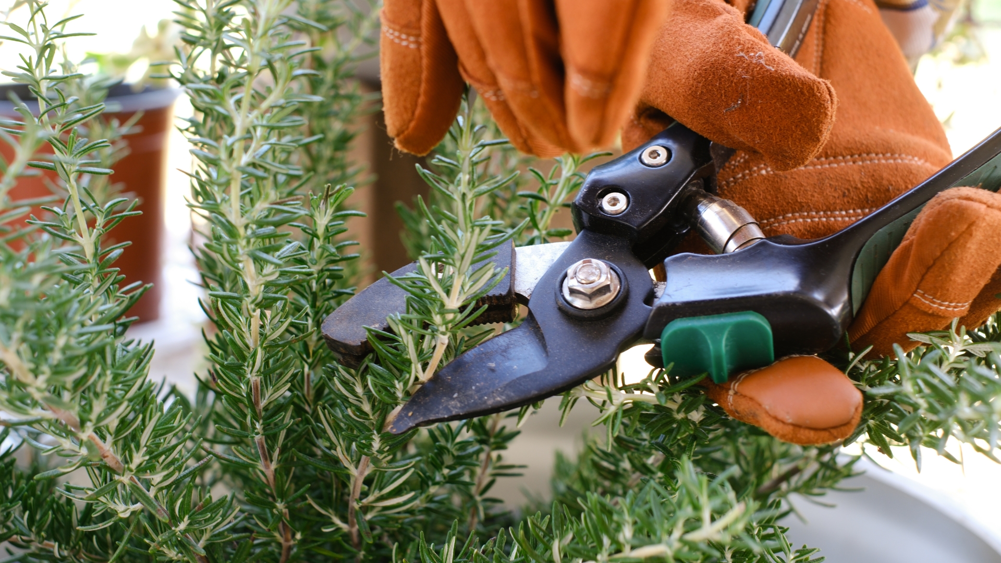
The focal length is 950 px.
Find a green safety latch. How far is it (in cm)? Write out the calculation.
Location: (717, 344)
Edge pixels: (661, 349), (771, 340)
Span in pixels = sqrt((771 - 661)^2 + (349 - 340)^2) = 110 px
True span ≈ 2.9 cm
Depth = focal length * true span / span in pixels = 950 * 2.9 / 110 = 25.0 cm
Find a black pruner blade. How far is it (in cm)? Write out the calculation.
Location: (539, 344)
Edge pixels: (393, 432), (648, 271)
Span in pixels = sqrt((648 - 393)^2 + (432 - 271)^2) = 302 px
True span ≈ 8.2 cm
Depth = focal length * true span / span in pixels = 950 * 8.2 / 302 = 25.8 cm
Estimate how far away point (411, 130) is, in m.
0.244
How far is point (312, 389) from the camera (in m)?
0.317
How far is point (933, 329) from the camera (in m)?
0.259
